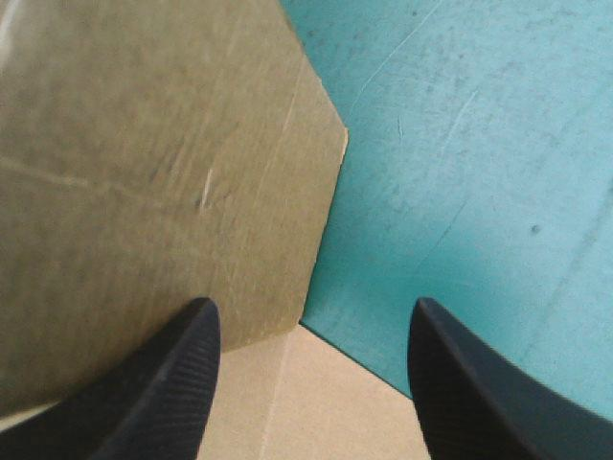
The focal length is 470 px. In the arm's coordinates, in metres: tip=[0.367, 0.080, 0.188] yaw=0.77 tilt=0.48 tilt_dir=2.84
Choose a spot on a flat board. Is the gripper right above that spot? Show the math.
Flat board: pixel (316, 413)
Where the gripper would land: (362, 286)
Error right in the picture ≈ -0.022 m
Error up in the picture ≈ -0.063 m
Picture right, in the arm's axes = (cos(yaw), sin(yaw)) = (cos(0.77), sin(0.77)) = (0.718, 0.696)
Picture up, in the arm's axes = (-sin(yaw), cos(yaw)) = (-0.696, 0.718)
Move = error right × picture right + error up × picture up = -0.022 × (0.718, 0.696) + (-0.063) × (-0.696, 0.718) = (0.028, -0.061) m
Target = tip + move = (0.367, 0.080) + (0.028, -0.061) = (0.395, 0.019) m
Distance to move = √(0.028² + (-0.061)²) = 0.067 m
Lined up (within 0.02 m)? 0.067 ≥ 0.02, so no
